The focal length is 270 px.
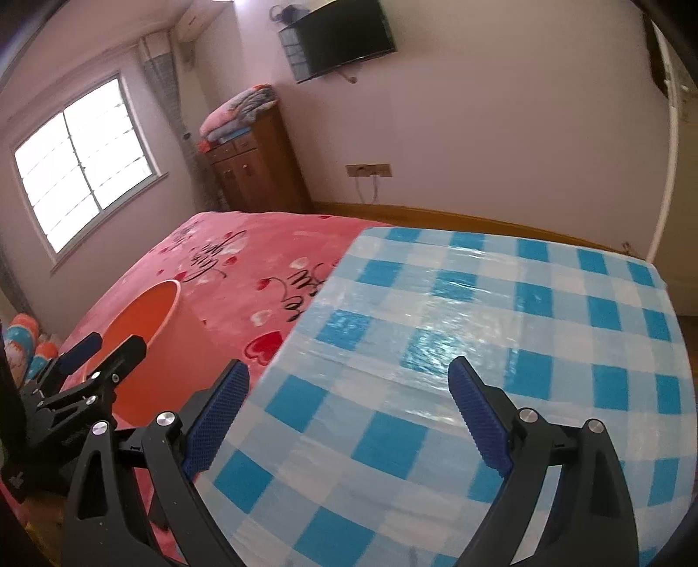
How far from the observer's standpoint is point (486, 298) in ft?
1.035

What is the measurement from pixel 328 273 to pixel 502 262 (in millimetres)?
391

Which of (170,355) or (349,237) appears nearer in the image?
(170,355)

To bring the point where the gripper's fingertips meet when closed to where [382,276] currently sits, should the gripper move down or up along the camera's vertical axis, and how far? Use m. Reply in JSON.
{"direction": "up", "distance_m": 0.055}

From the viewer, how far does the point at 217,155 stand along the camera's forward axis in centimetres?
198.5

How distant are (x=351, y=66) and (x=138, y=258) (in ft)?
8.023

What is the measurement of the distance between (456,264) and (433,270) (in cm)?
3.7

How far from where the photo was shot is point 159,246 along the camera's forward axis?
139.2 cm

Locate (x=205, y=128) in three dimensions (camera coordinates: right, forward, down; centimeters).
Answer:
(-117.0, 164.2, -128.6)

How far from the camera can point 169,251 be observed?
118.2 centimetres

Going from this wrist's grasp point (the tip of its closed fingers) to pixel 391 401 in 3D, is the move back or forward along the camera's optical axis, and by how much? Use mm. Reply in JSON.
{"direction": "forward", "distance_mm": 122}

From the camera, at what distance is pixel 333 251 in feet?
2.263

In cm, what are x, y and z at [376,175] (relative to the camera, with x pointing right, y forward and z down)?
(16.4, 164.6, -74.2)

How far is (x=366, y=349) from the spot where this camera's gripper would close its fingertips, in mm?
182

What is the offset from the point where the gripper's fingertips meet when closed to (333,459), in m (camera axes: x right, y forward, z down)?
(-0.018, 0.089, 0.125)

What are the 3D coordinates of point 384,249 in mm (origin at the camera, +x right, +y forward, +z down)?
(55, 442, -65)

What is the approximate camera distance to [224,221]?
1.167 metres

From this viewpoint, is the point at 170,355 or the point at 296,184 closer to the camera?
the point at 170,355

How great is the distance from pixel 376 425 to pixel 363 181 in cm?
173.5

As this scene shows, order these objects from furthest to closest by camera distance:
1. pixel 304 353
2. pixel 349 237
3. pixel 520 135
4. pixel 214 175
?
pixel 214 175, pixel 520 135, pixel 349 237, pixel 304 353

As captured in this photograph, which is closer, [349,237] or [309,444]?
[309,444]

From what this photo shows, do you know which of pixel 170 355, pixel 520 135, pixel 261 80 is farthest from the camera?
pixel 261 80

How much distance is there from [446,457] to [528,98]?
1.367 meters

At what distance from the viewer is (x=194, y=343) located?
0.278 m

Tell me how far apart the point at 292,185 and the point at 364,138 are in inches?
29.74

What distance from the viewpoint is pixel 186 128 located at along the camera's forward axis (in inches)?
76.73

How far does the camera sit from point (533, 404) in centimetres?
20.2
